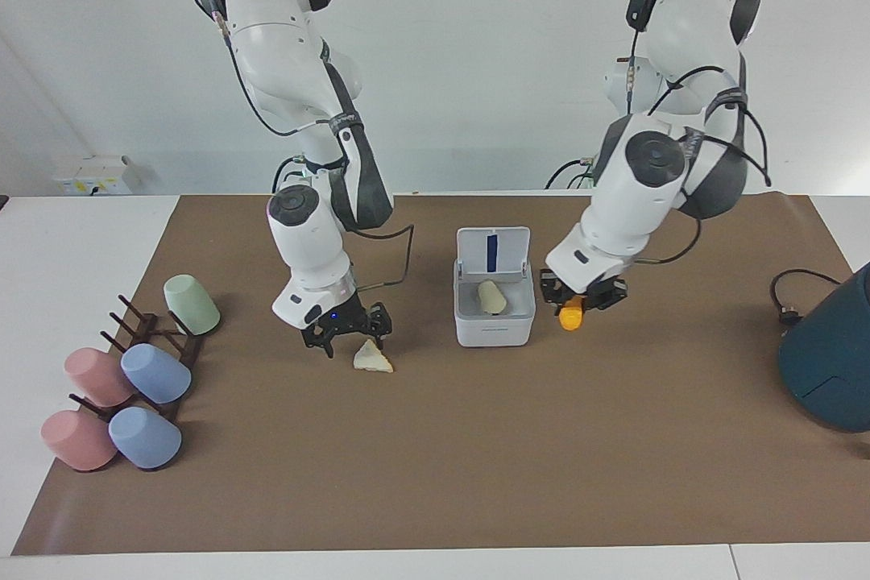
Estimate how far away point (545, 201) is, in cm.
123.7
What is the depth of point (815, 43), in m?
1.624
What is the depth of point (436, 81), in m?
1.680
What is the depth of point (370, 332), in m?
0.879
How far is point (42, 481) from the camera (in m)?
0.823
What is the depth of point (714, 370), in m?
0.968
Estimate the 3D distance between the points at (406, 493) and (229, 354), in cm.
44.9
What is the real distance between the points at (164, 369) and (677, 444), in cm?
90.6
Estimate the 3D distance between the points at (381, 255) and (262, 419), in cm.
42.3
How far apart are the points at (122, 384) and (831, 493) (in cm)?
124.1
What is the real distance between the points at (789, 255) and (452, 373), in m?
0.832
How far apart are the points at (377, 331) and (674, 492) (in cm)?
58.2
